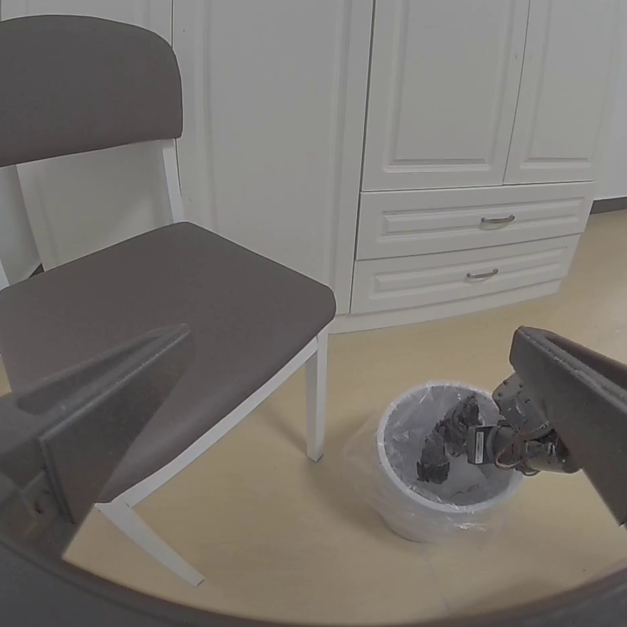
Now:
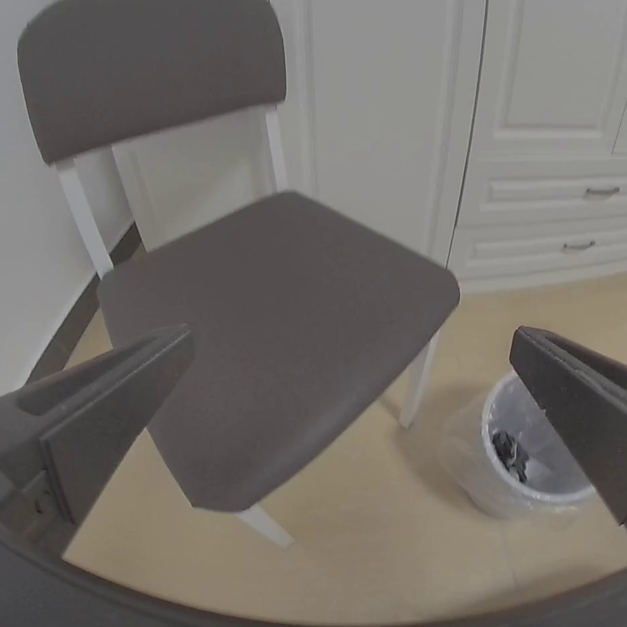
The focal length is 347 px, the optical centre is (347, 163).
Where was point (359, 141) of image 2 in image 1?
[255, 177]
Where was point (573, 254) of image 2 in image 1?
[477, 283]
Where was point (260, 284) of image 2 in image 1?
[145, 300]
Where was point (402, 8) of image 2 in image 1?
[293, 54]
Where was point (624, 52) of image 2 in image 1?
[504, 90]
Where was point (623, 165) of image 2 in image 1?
[514, 195]
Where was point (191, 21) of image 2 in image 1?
[96, 57]
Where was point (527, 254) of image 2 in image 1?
[431, 286]
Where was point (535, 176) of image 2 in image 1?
[428, 208]
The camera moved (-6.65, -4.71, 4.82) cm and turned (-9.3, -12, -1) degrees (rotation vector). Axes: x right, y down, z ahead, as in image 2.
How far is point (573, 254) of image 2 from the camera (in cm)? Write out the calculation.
Same point in image 1: (477, 283)
Lens distortion: too large to triangulate
Estimated depth ≈ 88.6 cm
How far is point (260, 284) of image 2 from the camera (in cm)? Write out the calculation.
Same point in image 1: (145, 300)
Lens distortion: too large to triangulate
Estimated depth ≈ 42.0 cm
